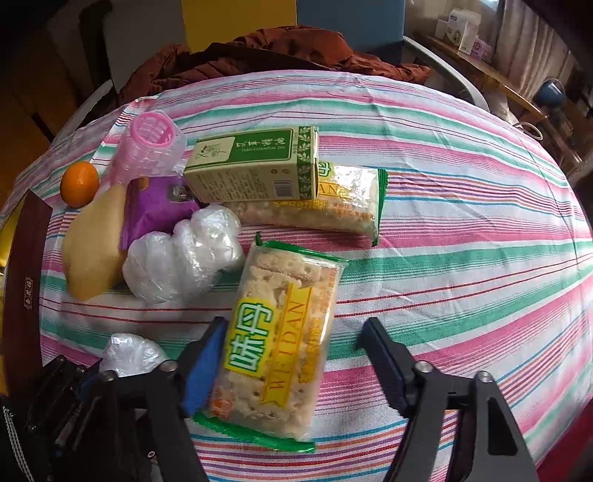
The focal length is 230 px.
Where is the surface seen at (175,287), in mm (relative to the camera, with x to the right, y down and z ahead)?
(-60, 14, 102)

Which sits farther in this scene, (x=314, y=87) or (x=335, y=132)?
(x=314, y=87)

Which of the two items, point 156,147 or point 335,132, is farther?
point 335,132

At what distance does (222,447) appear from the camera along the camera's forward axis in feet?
0.297

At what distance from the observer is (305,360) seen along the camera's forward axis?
9.7cm

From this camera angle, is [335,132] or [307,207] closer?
[307,207]

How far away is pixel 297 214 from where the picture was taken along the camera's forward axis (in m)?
0.132

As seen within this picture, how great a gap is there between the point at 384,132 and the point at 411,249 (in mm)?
123

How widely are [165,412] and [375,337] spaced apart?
0.296 ft

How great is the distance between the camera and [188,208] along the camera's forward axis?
121 millimetres

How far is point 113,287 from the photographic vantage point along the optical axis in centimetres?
12.5

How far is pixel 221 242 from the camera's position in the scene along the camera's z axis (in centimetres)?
10.2

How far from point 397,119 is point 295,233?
0.583 feet

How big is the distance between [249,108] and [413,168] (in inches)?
6.80

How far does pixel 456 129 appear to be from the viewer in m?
0.196

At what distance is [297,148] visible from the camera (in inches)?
4.02

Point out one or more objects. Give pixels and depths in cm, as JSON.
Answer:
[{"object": "cracker pack", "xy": [278, 352], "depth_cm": 9.7}]

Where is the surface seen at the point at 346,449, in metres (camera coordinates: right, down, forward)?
(0.028, 0.104, 0.091)
